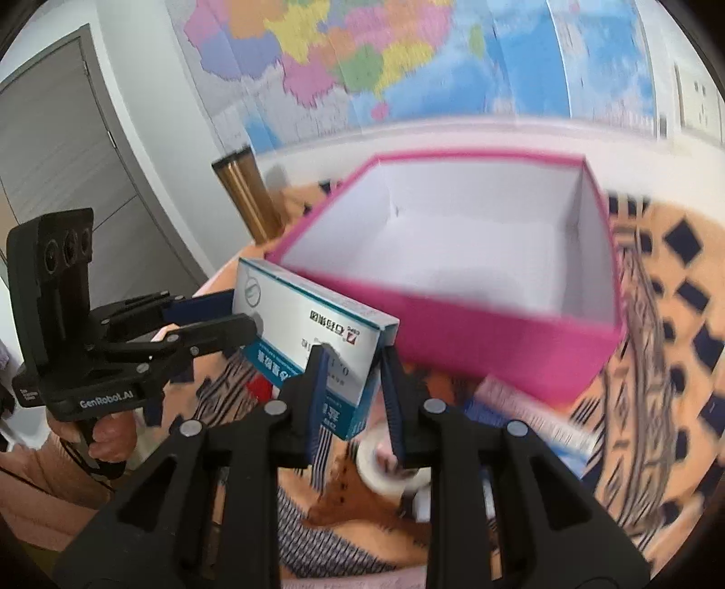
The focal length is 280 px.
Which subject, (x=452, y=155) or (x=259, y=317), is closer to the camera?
(x=259, y=317)

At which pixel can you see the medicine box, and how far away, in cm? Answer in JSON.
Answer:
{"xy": [313, 331], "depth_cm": 13.3}

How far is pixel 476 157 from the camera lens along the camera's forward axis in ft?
0.966

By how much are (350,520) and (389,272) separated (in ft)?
0.825

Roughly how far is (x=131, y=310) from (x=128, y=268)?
130.2cm

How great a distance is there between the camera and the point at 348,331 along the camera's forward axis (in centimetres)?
12.2

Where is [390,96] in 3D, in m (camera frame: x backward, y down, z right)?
(-0.342, -0.282, 0.056)

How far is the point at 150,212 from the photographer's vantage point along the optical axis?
3.579 ft

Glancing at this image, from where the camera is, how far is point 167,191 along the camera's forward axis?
3.674 feet

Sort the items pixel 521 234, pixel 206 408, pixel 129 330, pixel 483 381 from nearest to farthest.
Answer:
pixel 129 330 → pixel 483 381 → pixel 206 408 → pixel 521 234

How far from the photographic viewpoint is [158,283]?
1.202m

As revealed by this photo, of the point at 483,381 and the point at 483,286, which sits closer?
the point at 483,381

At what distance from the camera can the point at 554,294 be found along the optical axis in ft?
0.762

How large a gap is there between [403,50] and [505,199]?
0.812 ft

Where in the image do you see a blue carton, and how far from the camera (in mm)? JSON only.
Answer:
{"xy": [521, 408], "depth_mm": 157}

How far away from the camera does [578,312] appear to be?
0.203 meters

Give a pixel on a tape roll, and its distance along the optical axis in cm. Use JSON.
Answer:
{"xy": [390, 467], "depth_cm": 17.3}

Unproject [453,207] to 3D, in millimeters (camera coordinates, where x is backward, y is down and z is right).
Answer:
(-366, -113, 142)

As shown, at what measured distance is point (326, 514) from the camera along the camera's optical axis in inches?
6.23

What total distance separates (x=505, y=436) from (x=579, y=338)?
0.084 metres
